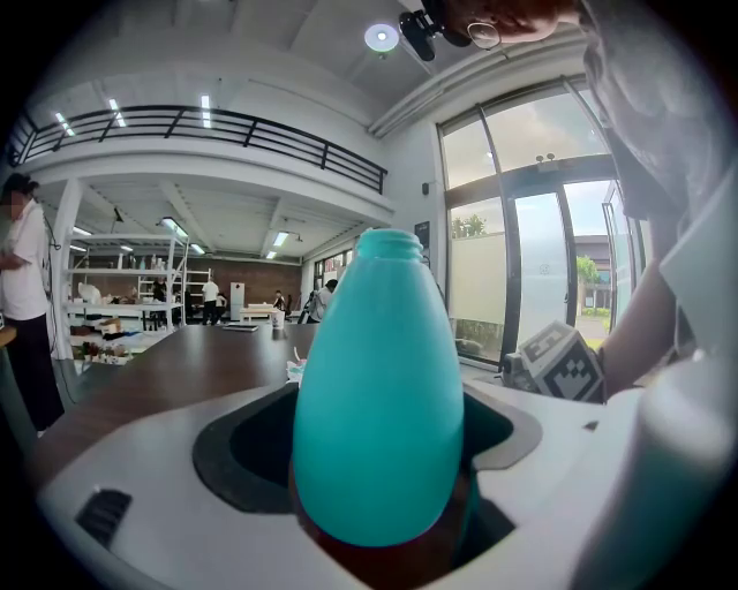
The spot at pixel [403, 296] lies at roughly 0.072 metres from the camera.
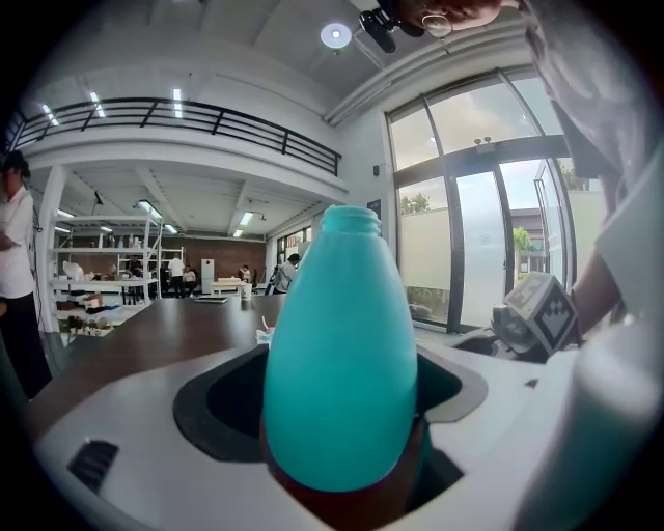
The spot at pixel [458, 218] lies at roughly 1.820 metres from the camera.
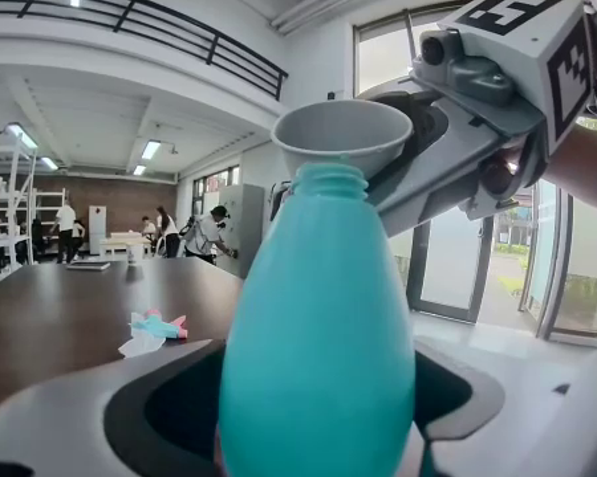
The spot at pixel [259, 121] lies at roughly 2.537 metres from the camera.
